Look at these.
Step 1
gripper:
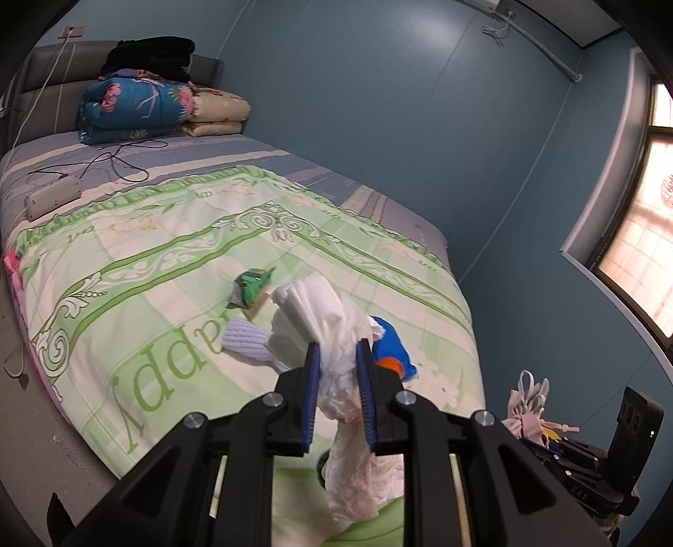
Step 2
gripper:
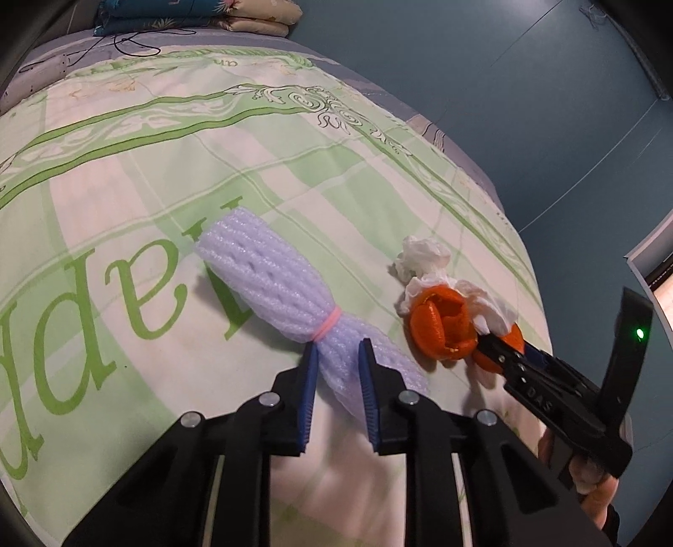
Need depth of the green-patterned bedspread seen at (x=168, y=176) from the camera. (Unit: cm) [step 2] around 15.2 cm
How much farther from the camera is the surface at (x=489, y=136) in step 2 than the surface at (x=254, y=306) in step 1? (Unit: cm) 74.7 cm
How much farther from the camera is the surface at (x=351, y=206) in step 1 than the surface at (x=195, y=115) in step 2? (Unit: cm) 98.3 cm
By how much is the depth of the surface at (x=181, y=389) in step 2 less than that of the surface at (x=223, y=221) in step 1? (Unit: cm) 46.2 cm
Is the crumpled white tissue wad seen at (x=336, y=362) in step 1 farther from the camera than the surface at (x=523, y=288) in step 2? no
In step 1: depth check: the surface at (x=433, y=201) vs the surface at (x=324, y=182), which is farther the surface at (x=433, y=201)
